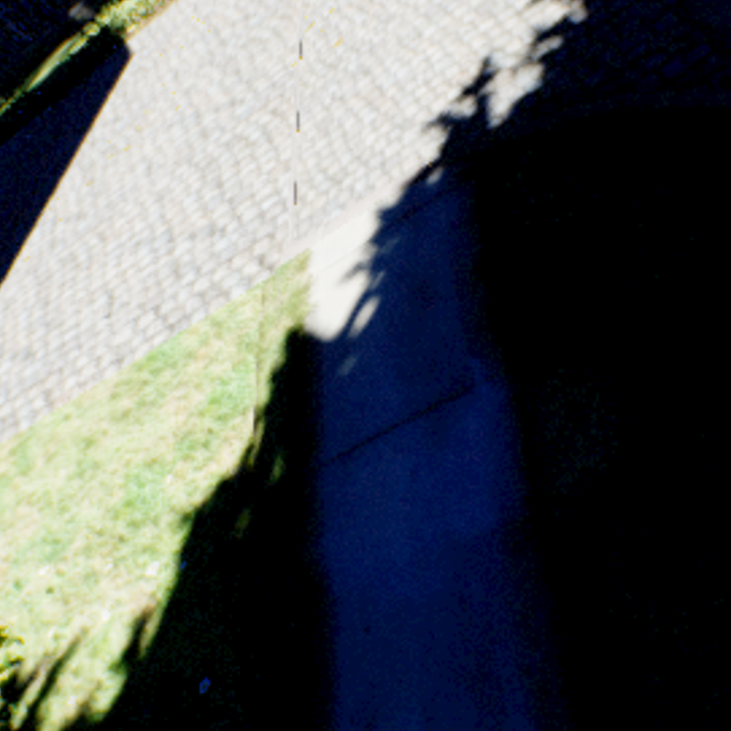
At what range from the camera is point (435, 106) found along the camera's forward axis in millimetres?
6423

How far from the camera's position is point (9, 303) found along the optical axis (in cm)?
1003

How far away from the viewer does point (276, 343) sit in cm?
571

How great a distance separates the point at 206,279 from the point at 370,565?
3.79m

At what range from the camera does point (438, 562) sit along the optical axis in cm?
383

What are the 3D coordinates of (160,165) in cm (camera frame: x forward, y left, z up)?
(973, 239, 232)

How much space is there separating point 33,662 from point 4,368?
13.9ft

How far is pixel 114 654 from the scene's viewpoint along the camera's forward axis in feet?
16.3

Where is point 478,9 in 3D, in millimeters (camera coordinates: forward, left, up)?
(6981, -914, 2943)

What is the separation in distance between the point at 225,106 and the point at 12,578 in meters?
5.73

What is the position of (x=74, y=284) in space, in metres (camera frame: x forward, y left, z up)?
(9.07, 3.14, 0.88)

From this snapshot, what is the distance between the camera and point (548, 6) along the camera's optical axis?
6339 millimetres

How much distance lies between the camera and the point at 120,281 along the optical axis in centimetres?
832

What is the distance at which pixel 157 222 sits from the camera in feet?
28.5

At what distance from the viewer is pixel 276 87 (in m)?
8.97

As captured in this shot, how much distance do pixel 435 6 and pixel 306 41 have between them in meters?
2.19

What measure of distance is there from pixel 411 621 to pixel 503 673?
510mm

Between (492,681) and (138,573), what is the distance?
269 cm
